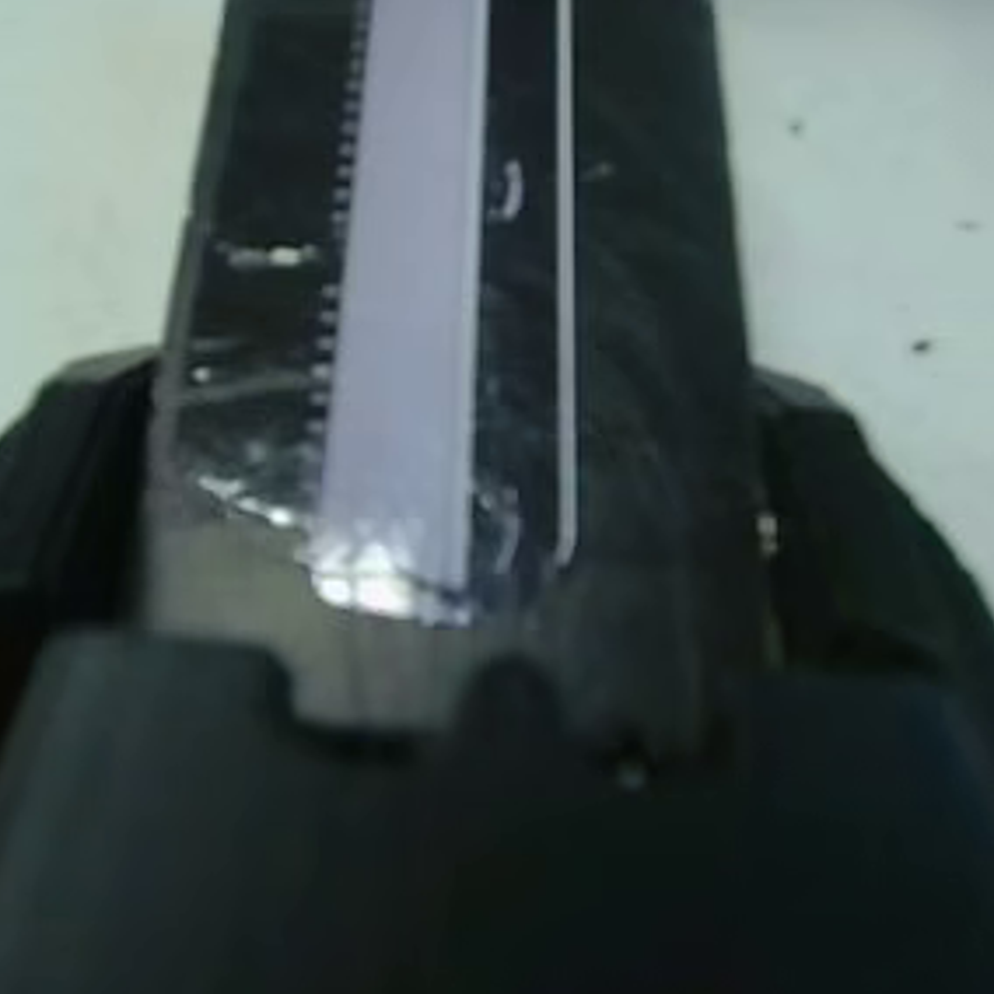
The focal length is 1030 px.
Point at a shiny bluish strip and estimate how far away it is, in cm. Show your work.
Location: (418, 145)
Edges: (343, 245), (479, 251)
Apparent size = √((479 − 343)² + (251 − 245)²) = 136 px
Actual size ≈ 1.4 cm
Distance = focal length × actual size / apparent size = 1030 × 1.4 / 136 = 10.6 cm
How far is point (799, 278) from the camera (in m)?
0.167
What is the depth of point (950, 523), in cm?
14.9
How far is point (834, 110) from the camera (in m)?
0.189
